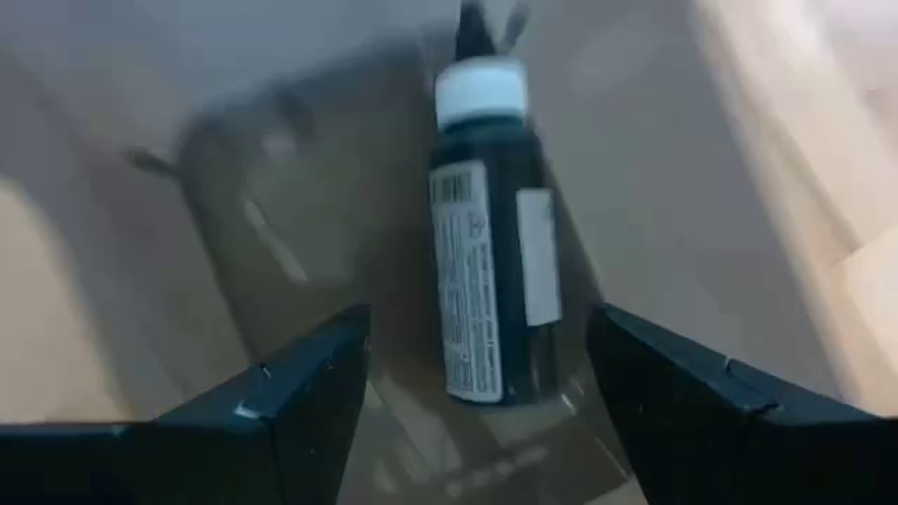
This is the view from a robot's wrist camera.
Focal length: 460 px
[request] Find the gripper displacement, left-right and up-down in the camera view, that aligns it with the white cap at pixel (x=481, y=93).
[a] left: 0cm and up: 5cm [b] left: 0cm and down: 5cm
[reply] a
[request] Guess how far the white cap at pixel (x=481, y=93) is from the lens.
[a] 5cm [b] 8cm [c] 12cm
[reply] c
